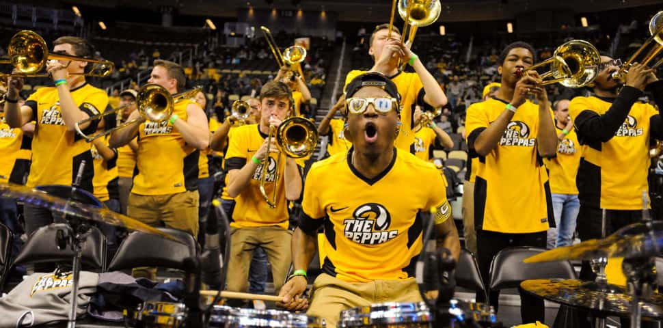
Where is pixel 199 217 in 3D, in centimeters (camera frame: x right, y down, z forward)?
(-145, 59, 634)

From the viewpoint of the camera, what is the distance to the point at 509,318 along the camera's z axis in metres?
4.48

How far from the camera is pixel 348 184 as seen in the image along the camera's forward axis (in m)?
2.69

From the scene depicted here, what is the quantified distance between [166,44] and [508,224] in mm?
24616

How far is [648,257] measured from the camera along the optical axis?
1.90 meters

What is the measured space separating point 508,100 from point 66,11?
87.8ft

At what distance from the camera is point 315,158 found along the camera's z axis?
42.7ft

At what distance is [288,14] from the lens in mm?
26844

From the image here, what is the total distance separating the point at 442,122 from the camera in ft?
41.1

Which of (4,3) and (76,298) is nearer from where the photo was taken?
(76,298)

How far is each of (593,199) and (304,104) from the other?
129 inches

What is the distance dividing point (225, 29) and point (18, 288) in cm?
2465

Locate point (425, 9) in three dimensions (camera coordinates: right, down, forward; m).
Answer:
(0.64, -1.06, 3.95)

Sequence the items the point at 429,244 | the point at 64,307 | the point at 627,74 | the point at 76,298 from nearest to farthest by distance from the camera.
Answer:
the point at 429,244 < the point at 76,298 < the point at 64,307 < the point at 627,74

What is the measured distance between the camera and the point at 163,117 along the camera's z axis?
4.21 meters

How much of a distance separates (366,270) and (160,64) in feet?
9.39

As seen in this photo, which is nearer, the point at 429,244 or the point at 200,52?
the point at 429,244

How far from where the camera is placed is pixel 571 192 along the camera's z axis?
217 inches

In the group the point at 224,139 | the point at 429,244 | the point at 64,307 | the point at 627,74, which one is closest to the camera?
the point at 429,244

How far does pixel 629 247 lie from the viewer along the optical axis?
1807 mm

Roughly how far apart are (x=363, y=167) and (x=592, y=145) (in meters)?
1.92

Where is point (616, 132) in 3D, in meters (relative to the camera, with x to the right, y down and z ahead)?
(1.84, -0.20, 3.71)

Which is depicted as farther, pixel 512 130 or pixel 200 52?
pixel 200 52
